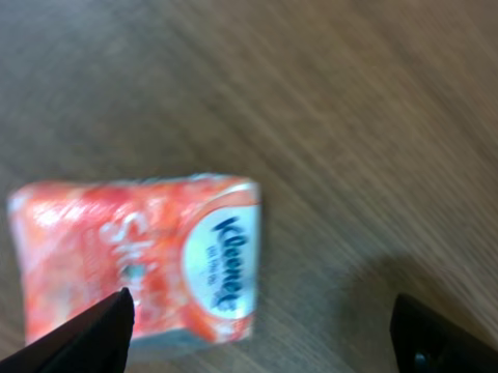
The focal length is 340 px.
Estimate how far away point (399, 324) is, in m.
0.089
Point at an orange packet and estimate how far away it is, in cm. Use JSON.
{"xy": [158, 237], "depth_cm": 11.6}
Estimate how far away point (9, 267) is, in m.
0.122
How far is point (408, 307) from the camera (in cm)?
8.5
